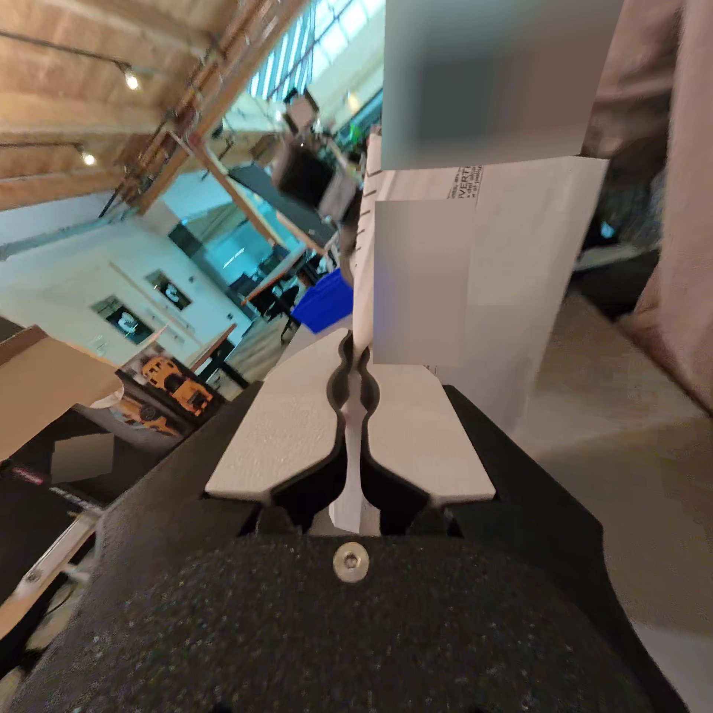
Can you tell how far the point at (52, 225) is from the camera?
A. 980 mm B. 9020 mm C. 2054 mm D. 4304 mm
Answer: D
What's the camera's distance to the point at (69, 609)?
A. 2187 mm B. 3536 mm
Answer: A
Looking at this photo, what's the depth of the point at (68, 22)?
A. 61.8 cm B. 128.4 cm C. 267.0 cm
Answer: C
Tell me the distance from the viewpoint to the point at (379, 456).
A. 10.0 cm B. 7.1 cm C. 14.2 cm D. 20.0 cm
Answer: B
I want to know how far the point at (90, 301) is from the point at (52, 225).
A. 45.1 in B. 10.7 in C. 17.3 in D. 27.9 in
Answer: A
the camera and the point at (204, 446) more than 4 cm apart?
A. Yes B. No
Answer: A
